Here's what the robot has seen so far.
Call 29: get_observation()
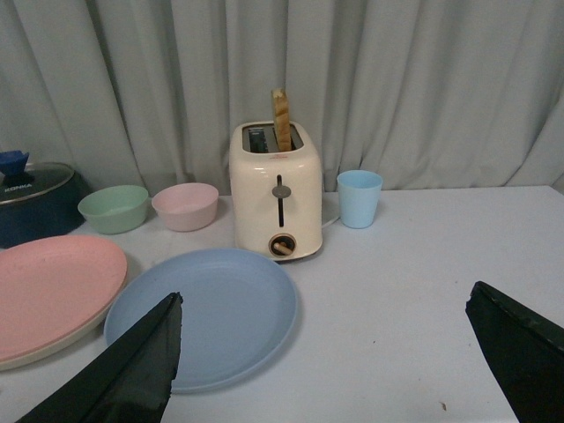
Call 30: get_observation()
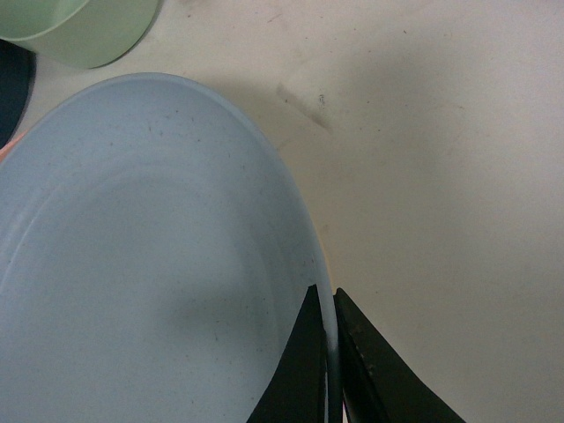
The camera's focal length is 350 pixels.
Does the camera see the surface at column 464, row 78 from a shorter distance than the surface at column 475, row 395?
No.
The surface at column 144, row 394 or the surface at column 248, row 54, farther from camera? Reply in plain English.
Comparing the surface at column 248, row 54 and the surface at column 144, row 394, the more distant object is the surface at column 248, row 54.
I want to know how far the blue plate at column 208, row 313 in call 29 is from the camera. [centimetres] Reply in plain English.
The blue plate at column 208, row 313 in call 29 is at a depth of 45 centimeters.
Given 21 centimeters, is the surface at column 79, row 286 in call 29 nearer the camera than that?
No.
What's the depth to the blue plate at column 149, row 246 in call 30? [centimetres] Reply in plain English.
The blue plate at column 149, row 246 in call 30 has a depth from the camera of 15 centimeters.
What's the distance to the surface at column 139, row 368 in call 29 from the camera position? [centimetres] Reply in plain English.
The camera's distance to the surface at column 139, row 368 in call 29 comes out to 8 centimeters.
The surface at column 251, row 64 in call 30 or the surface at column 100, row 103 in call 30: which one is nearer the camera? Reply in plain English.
Of the surface at column 251, row 64 in call 30 and the surface at column 100, row 103 in call 30, the shallower in depth is the surface at column 100, row 103 in call 30.
